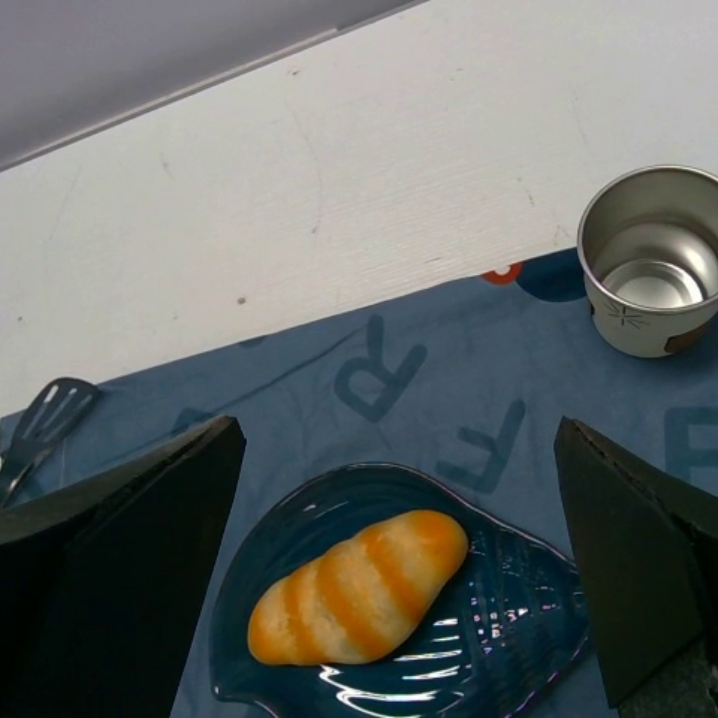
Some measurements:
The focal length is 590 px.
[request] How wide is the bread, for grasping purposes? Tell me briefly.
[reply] I'd estimate 62 millimetres.
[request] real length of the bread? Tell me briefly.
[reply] I'd say 130 millimetres.
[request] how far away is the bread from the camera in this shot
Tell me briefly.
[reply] I'd say 294 millimetres.
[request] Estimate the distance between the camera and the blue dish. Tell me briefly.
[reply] About 294 millimetres.
